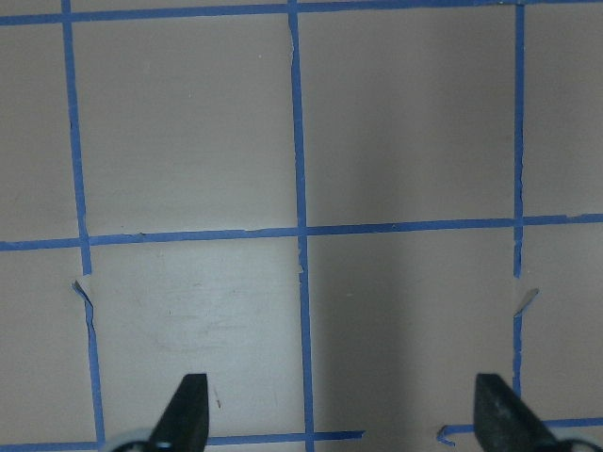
What's the spatial distance between the surface at (538, 335) and the surface at (510, 135)?
Answer: It comes to 23.1 centimeters.
From the viewpoint of this shot, is the surface at (199, 281) under 100 centimeters away? (yes/no)
Answer: yes
What distance separates the surface at (522, 310) from the camera?
Answer: The camera is 49.7 centimeters from the surface at (522, 310).
What's the depth of the surface at (369, 150) in this frame?
Answer: Looks like 47.7 centimeters.
Is the separation between the surface at (569, 373) and the camera under 120 centimeters? (yes/no)
Answer: yes
What distance separates the surface at (409, 351) from the camera?
Answer: It's roughly 49.9 centimeters from the lens.
What's the spatial distance between the surface at (409, 351) and the surface at (522, 310)?
Answer: Best guess: 13.7 centimeters.
